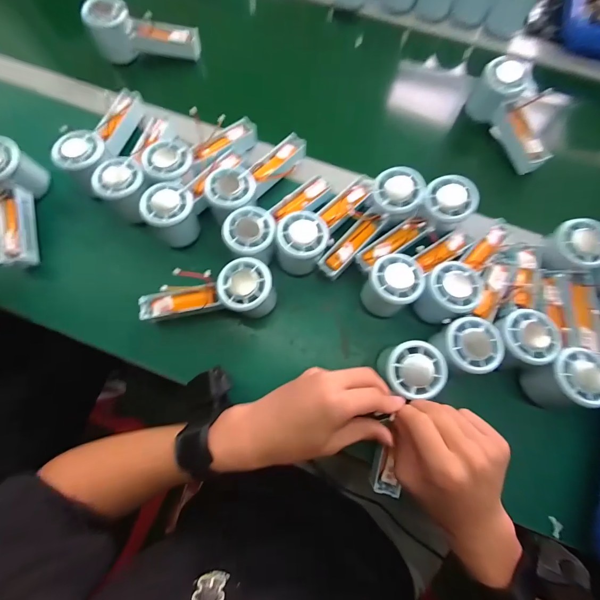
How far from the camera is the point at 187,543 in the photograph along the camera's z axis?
280 millimetres

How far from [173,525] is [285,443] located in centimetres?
14.2

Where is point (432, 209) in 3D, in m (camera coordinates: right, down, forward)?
(0.152, -0.104, 0.363)

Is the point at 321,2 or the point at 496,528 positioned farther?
the point at 321,2

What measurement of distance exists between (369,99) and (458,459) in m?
0.625

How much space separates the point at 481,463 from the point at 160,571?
261 mm

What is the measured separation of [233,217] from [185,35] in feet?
1.151

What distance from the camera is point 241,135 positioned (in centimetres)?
42.1

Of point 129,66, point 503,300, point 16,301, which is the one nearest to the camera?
point 503,300

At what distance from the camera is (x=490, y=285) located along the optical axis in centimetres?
35.7

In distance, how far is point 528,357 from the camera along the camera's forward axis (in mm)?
312

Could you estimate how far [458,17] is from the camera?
0.521 metres

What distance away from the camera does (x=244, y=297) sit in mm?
333

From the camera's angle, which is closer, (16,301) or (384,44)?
(16,301)

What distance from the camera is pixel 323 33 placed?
591mm

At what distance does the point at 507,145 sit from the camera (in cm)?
44.5

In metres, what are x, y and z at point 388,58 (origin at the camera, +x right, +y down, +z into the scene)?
(0.162, -0.443, 0.581)

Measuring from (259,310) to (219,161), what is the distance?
0.199 m

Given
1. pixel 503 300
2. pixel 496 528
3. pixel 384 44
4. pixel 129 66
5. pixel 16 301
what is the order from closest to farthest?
pixel 496 528 → pixel 503 300 → pixel 16 301 → pixel 129 66 → pixel 384 44

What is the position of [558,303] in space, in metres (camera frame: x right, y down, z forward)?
(0.291, 0.004, 0.356)

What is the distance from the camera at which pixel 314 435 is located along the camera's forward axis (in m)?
0.255

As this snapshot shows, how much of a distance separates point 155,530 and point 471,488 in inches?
10.62

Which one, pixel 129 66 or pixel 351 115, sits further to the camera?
pixel 351 115
